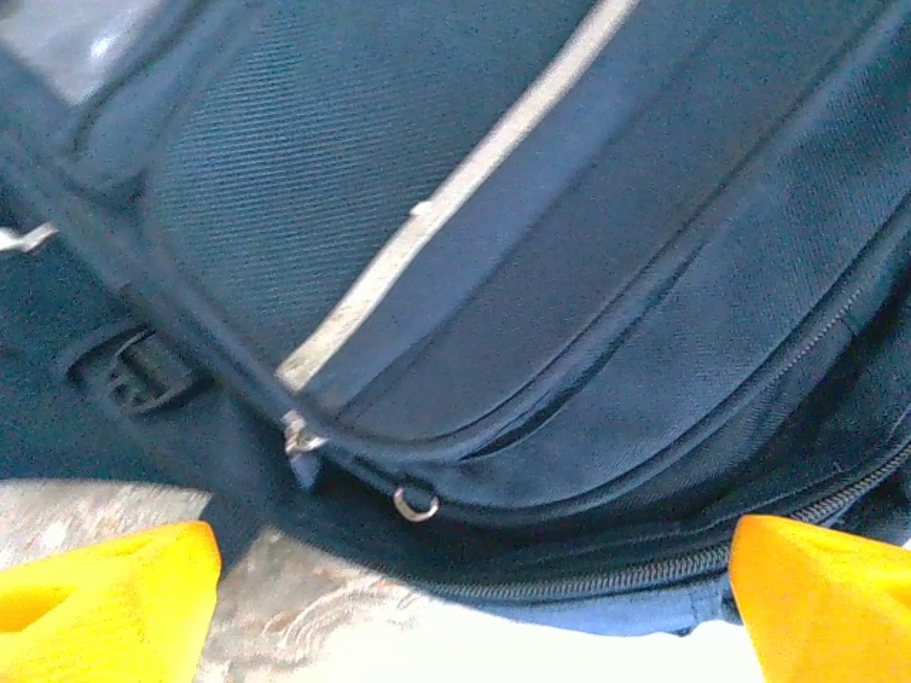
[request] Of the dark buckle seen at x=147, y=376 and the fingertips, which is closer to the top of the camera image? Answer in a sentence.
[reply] The dark buckle seen at x=147, y=376 is nearer the top of the camera image than the fingertips.
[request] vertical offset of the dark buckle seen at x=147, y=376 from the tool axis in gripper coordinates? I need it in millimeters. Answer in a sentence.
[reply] The gripper's vertical error to the dark buckle seen at x=147, y=376, expressed in its own frame, is 31 millimeters down.
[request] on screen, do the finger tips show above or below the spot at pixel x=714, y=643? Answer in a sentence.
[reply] The finger tips appear above the spot at pixel x=714, y=643 in the picture.
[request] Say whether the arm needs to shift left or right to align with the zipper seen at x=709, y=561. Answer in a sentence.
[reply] To bring the tool in line with the zipper seen at x=709, y=561, nudge it right.
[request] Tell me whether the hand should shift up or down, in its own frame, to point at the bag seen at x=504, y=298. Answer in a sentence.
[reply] In the end effector's frame, pointing straight at the bag seen at x=504, y=298 requires the gripper to move up.
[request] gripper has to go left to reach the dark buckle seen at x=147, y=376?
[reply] Yes
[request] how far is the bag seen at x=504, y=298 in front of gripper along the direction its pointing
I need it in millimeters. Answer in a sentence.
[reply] Moving straight along its axis, the tool tip reaches the level of the bag seen at x=504, y=298 after 64 millimeters.
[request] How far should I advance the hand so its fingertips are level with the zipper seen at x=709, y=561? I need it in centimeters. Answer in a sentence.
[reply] Projected onto the approach axis, the distance from the fingertips to the zipper seen at x=709, y=561 comes to 3.6 centimeters.
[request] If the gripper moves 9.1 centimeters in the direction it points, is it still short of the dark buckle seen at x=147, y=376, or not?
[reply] Yes
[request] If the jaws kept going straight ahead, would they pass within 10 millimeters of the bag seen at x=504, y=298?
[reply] No
